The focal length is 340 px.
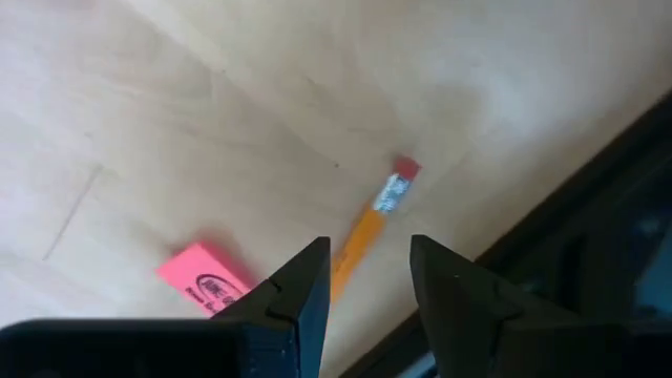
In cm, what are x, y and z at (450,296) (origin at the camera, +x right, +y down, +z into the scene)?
(2.6, 2.4, 7.6)

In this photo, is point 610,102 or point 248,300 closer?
point 248,300

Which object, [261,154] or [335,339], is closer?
[261,154]

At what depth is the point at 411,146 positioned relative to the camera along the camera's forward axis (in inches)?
4.60

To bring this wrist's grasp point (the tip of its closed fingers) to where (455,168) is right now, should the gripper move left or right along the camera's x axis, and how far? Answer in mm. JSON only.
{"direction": "right", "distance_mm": 32}

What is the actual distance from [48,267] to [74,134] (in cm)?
5.6

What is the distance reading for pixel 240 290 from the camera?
13.5cm

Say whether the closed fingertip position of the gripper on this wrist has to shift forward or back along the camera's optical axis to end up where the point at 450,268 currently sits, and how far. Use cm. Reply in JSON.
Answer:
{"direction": "back", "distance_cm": 3.0}

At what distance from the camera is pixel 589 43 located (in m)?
0.11

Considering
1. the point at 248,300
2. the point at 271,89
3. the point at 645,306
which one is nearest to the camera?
the point at 248,300

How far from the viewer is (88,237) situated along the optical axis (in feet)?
0.40

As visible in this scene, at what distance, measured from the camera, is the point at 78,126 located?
0.10m

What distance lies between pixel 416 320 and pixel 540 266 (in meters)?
0.06

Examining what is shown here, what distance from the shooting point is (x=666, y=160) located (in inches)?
4.40

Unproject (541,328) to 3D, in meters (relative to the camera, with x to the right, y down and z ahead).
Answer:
(0.030, 0.020, 0.049)

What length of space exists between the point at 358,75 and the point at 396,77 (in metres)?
0.01

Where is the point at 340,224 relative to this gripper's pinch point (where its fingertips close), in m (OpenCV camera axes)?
(-0.009, -0.006, 0.018)

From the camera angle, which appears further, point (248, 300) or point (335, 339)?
point (335, 339)

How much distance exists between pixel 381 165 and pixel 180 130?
0.222ft

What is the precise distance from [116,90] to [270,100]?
0.05 metres

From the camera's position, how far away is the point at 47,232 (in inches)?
4.73

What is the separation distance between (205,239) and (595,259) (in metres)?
0.14

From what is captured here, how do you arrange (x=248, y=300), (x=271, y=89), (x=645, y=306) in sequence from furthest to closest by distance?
(x=645, y=306) → (x=271, y=89) → (x=248, y=300)

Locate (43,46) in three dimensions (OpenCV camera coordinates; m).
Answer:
(-0.083, -0.041, 0.095)

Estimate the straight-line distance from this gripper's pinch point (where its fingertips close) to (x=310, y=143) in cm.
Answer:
3.9

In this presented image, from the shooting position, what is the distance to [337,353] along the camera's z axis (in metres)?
0.16

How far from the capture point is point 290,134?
111mm
